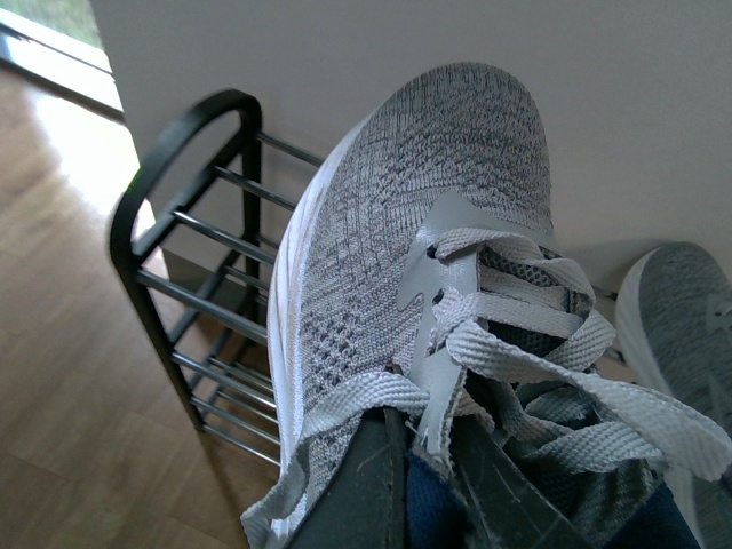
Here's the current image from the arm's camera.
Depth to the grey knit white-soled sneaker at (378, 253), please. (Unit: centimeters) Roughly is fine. 12
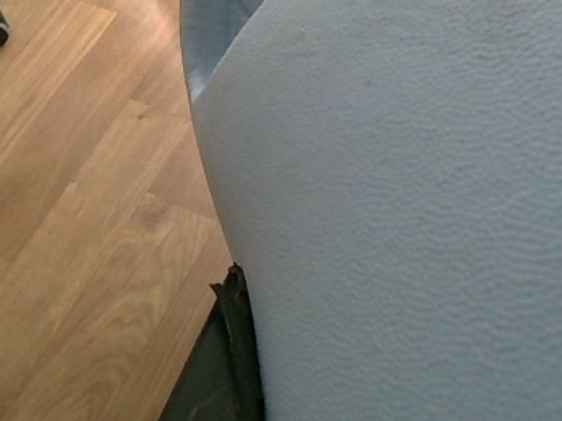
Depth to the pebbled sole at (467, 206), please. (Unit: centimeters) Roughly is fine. 6
